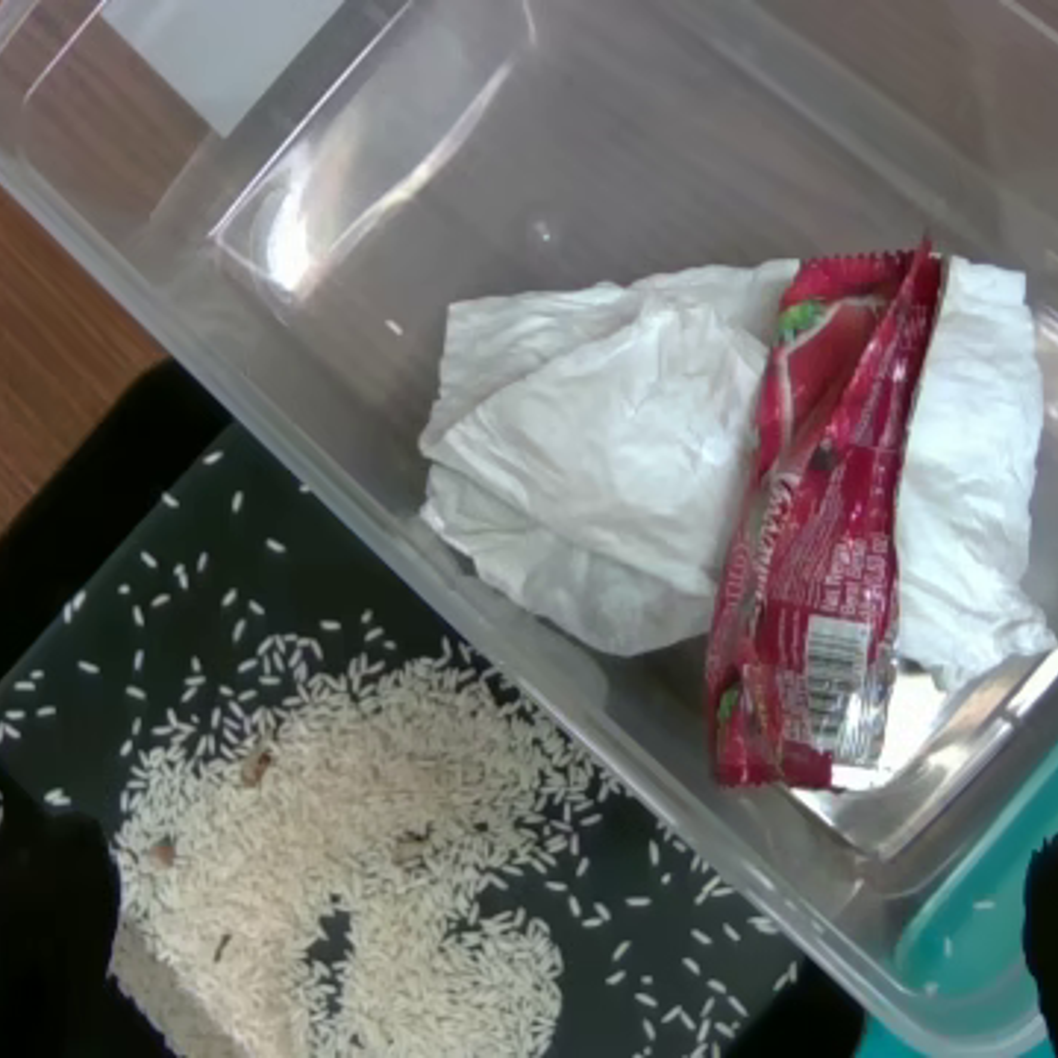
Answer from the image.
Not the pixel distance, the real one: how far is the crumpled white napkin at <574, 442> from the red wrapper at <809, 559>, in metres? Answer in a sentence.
The segment joining the crumpled white napkin at <574, 442> and the red wrapper at <809, 559> has a length of 0.065 m.
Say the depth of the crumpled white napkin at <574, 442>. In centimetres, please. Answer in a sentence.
The crumpled white napkin at <574, 442> sits 23.6 cm from the camera.
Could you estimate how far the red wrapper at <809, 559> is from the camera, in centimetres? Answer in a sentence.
Relative to the camera, the red wrapper at <809, 559> sits at a depth of 23.7 cm.
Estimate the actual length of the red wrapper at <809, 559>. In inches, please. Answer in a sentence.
End to end, the red wrapper at <809, 559> spans about 5.0 in.
